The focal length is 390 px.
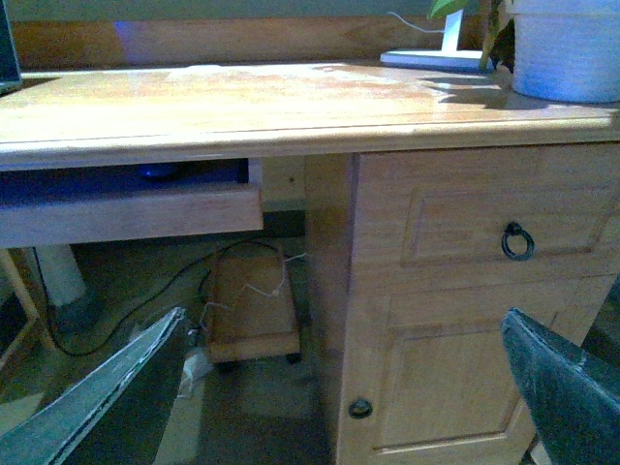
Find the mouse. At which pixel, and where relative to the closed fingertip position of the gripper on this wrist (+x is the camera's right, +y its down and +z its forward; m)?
[160, 173], offset (-0.161, -0.087, 0.292)

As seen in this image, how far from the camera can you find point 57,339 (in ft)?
4.084

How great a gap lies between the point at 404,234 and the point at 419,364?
0.833 feet

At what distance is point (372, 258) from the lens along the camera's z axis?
0.471 metres

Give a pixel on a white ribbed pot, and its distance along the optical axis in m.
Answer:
[568,49], 0.434 m

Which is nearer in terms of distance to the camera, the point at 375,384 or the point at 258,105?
the point at 258,105

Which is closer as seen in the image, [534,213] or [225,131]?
[225,131]

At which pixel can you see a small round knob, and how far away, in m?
[359, 409], 0.644 m

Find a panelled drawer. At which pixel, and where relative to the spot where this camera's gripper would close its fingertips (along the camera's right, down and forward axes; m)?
(466, 222), offset (0.176, -0.040, 0.354)

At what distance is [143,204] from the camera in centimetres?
38.4

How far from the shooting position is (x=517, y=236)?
0.469 m

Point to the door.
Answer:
[436,387]

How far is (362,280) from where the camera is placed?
0.490 meters

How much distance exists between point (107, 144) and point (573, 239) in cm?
55.0

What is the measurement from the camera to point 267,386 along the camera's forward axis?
1.089 meters

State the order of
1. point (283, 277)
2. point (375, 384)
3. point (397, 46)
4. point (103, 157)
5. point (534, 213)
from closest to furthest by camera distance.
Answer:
point (103, 157) < point (534, 213) < point (375, 384) < point (397, 46) < point (283, 277)

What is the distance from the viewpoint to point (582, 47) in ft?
1.398

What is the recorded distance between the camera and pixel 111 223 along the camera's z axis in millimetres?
389

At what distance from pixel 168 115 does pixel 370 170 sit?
23.5 centimetres

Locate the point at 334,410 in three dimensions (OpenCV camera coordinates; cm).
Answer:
(4.6, 32.3, 71.7)

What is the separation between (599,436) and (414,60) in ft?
2.496

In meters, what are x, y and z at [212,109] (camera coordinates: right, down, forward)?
(-0.115, -0.150, 0.455)
